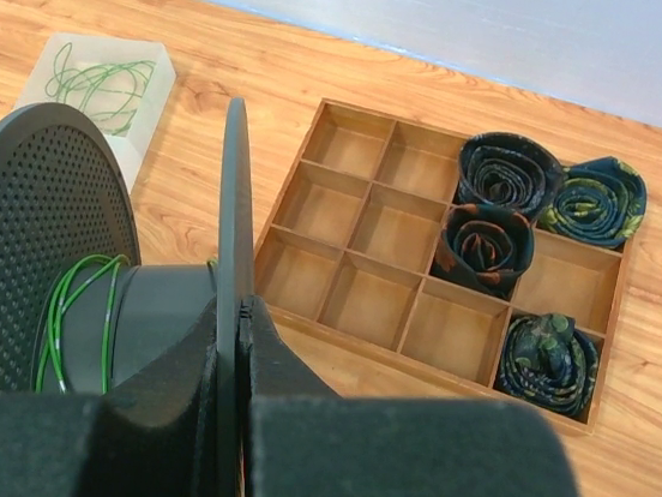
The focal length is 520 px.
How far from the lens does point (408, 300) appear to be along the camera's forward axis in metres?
0.56

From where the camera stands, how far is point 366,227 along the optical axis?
0.60 meters

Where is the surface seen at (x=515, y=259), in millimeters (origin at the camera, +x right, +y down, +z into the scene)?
(176, 11, 529)

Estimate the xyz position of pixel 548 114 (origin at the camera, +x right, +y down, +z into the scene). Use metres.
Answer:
(0.256, -0.160, 0.651)

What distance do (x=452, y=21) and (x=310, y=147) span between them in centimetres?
22.2

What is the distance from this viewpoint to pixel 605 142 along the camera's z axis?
2.088 feet

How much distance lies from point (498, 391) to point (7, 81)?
756 millimetres

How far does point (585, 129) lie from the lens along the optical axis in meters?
0.64

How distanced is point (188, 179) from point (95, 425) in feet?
2.05

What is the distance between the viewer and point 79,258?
16.4cm

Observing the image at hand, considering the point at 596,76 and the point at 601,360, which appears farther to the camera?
the point at 596,76

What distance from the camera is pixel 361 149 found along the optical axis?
24.97 inches

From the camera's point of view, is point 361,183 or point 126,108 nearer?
point 361,183

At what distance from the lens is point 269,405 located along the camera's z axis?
0.112ft

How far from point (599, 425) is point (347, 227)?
310mm

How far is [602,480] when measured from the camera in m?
0.51

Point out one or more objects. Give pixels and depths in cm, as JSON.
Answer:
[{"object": "wooden box", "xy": [465, 377], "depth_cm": 53.6}]

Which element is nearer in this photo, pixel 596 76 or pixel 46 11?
pixel 596 76
